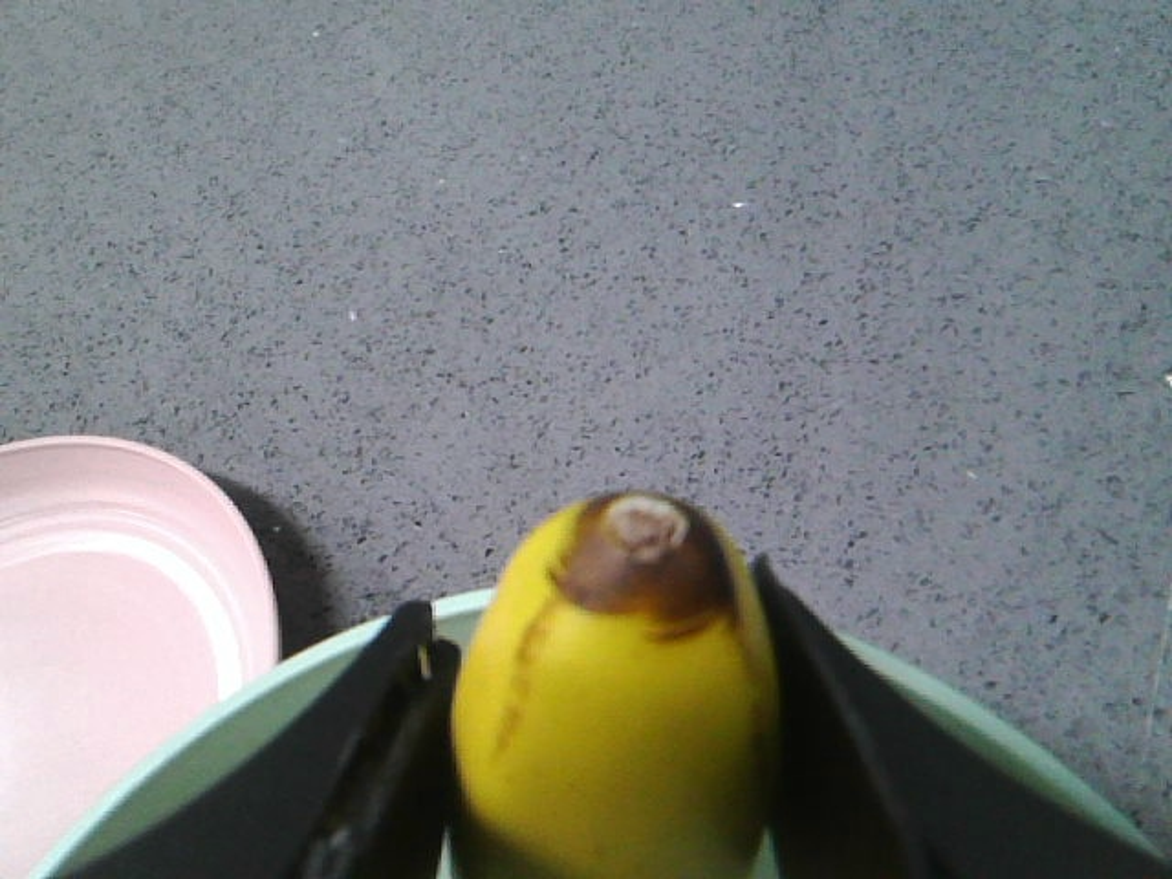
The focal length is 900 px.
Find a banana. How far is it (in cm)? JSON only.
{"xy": [616, 709], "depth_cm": 8.8}
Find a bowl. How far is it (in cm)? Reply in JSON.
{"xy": [206, 751], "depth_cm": 15.0}
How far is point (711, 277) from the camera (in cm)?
32.0
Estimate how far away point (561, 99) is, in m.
0.394
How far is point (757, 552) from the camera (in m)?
0.256
